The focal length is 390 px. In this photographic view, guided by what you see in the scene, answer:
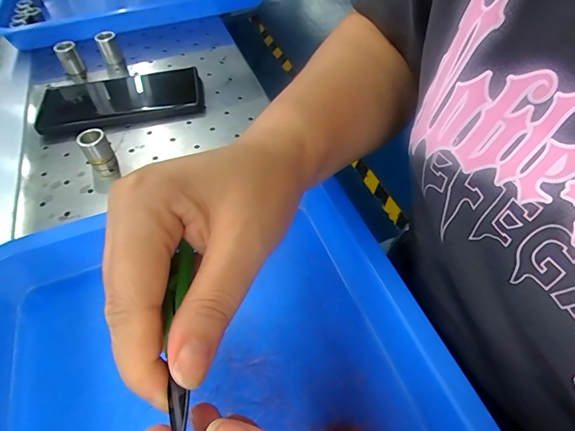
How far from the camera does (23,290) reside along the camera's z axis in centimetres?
27.0

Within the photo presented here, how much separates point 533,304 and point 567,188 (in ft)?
0.178

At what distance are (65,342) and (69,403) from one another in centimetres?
3.9

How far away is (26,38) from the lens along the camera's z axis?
1.681 feet

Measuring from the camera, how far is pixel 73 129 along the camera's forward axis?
39.5cm

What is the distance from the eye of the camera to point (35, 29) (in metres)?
0.501

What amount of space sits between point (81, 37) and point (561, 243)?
0.580 m

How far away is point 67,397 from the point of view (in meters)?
0.254

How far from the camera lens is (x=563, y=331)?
162mm

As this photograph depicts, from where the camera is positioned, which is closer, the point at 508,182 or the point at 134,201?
the point at 134,201

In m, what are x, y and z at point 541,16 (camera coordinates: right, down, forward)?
(0.099, -0.078, 0.153)

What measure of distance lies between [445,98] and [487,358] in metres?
0.152

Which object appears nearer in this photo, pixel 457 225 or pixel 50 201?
pixel 457 225

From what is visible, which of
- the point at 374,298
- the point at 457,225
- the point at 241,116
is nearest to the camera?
the point at 457,225

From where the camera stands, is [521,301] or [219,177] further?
[521,301]

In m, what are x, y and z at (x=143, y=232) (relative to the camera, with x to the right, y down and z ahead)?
(-0.050, 0.006, 0.135)

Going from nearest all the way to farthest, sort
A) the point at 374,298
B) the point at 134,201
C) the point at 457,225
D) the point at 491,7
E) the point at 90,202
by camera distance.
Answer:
the point at 134,201 < the point at 491,7 < the point at 457,225 < the point at 374,298 < the point at 90,202

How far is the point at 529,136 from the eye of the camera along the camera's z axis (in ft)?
0.546

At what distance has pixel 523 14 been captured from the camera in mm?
157

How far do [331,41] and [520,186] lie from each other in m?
0.184

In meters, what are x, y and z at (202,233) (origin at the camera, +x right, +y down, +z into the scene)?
(-0.032, 0.007, 0.149)

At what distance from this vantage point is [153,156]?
1.197 ft

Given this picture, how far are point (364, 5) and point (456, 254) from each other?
0.652ft
